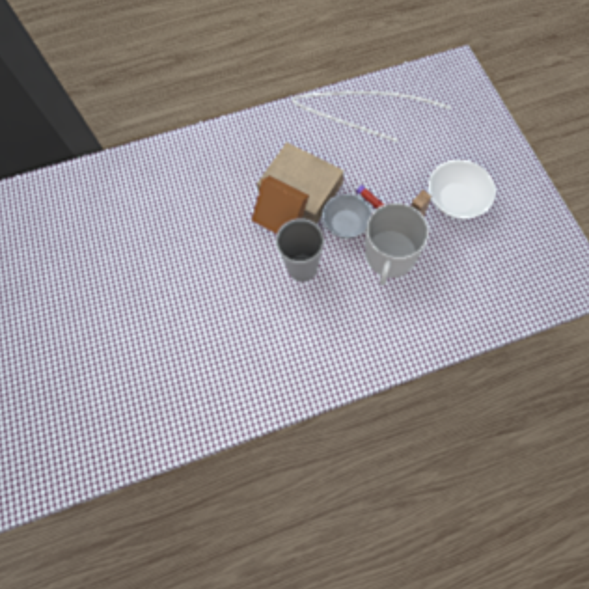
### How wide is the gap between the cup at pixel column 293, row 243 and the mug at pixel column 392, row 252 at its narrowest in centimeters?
7.1 centimeters

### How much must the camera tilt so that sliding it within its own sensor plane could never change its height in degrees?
19°

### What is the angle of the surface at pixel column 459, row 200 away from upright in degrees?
89°

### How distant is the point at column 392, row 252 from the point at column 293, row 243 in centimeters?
17.5 centimeters

